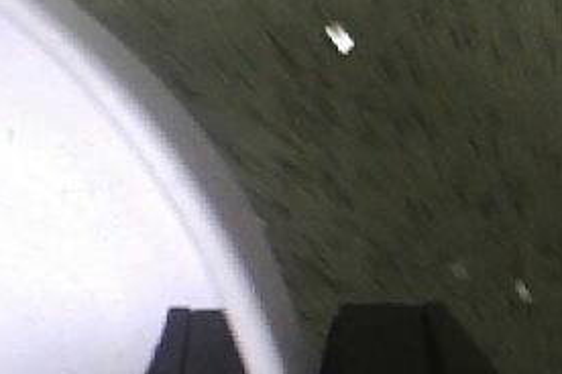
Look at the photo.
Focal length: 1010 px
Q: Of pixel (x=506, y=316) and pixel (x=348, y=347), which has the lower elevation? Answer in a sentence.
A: It's pixel (x=506, y=316).
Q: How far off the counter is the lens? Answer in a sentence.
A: It's 22.0 cm up.
